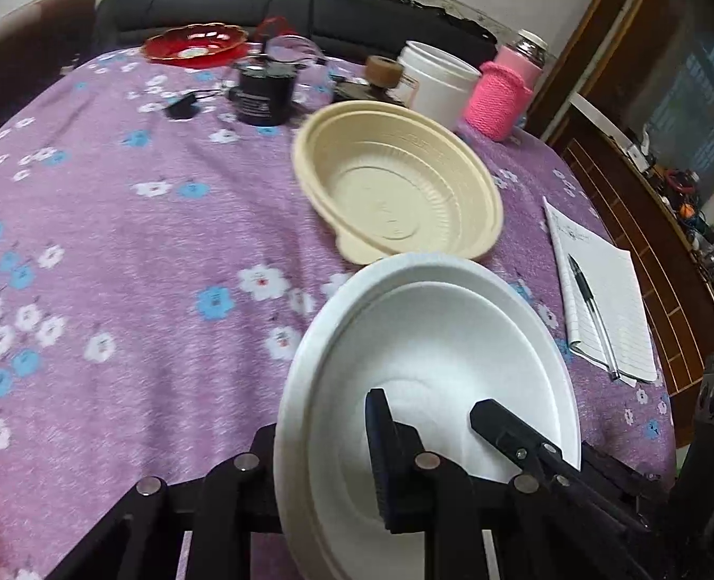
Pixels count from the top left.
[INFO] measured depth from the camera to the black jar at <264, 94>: 252 mm
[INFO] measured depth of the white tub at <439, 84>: 261 mm
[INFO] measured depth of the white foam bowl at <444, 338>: 150 mm
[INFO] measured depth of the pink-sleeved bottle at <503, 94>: 366 mm
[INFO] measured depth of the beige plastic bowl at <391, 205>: 245 mm
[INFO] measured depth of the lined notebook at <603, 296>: 287 mm
